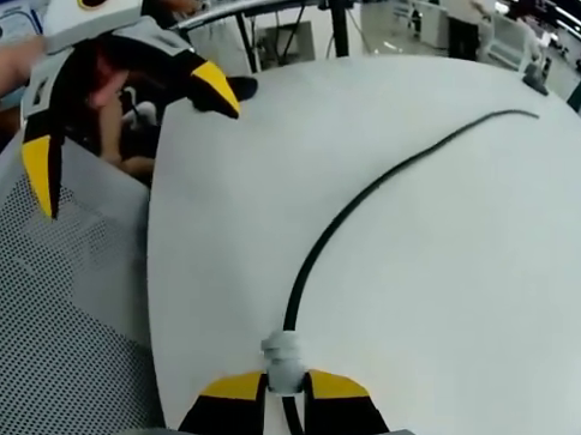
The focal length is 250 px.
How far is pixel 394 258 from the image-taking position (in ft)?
0.554

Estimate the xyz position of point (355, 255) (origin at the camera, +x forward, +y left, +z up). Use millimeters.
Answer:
(174, -46, -26)

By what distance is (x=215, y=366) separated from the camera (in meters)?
0.138

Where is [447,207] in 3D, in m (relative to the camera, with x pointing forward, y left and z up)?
(0.189, -0.135, 0.012)

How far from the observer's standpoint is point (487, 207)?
0.185 metres

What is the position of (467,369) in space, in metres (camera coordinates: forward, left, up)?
(0.113, -0.118, -0.093)

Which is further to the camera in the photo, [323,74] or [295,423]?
[323,74]

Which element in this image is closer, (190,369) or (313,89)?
(190,369)

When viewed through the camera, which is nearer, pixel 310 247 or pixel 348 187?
pixel 310 247

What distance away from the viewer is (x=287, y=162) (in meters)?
0.242

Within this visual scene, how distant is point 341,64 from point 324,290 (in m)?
0.416

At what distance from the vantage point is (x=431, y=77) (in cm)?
35.9

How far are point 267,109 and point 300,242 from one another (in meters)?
0.208

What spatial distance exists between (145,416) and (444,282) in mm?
249

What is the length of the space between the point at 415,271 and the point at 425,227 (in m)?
0.041

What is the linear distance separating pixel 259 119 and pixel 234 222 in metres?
0.158

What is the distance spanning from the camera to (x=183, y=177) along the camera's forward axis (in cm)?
25.3

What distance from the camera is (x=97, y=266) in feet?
0.562

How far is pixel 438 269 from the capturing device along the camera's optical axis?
0.159m

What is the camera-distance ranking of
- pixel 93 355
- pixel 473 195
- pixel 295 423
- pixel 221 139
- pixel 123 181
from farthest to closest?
1. pixel 221 139
2. pixel 123 181
3. pixel 473 195
4. pixel 93 355
5. pixel 295 423

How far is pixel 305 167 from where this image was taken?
235 mm

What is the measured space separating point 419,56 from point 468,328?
22.14 inches

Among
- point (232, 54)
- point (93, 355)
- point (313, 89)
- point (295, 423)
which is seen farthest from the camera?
point (232, 54)
